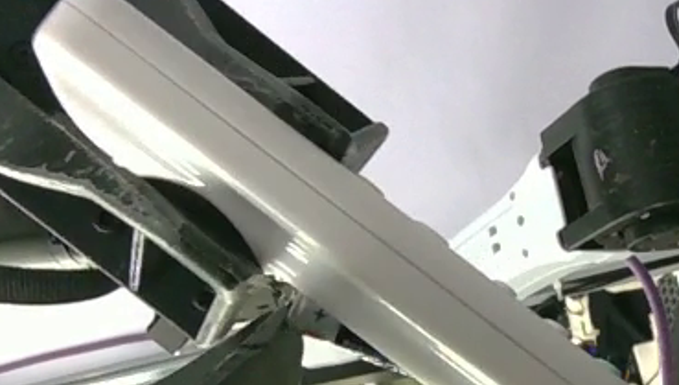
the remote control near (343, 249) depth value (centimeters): 12.8
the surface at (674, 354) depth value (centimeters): 12.5
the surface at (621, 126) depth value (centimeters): 35.7
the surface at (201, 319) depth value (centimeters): 20.4
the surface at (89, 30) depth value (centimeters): 13.7
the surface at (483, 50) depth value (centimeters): 68.9
